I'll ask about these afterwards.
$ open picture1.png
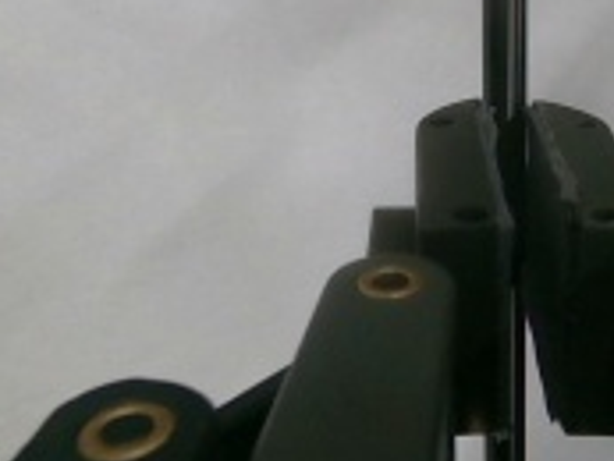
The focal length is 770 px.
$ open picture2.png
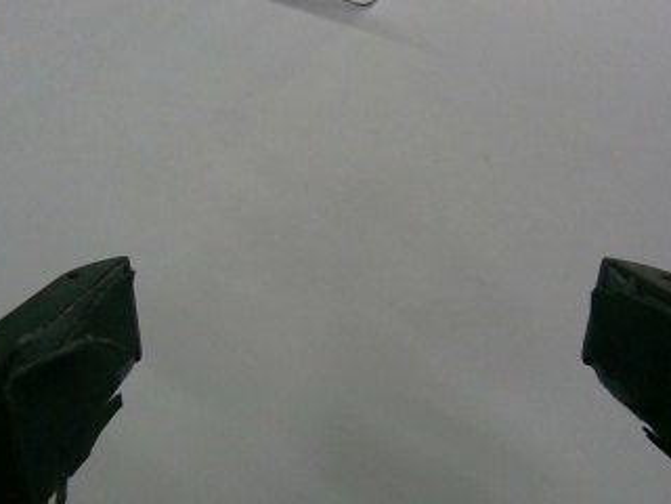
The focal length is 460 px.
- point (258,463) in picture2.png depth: 156 millimeters
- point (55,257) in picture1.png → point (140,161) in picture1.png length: 34 millimeters
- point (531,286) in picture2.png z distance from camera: 195 millimeters
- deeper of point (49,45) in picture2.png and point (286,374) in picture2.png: point (49,45) in picture2.png
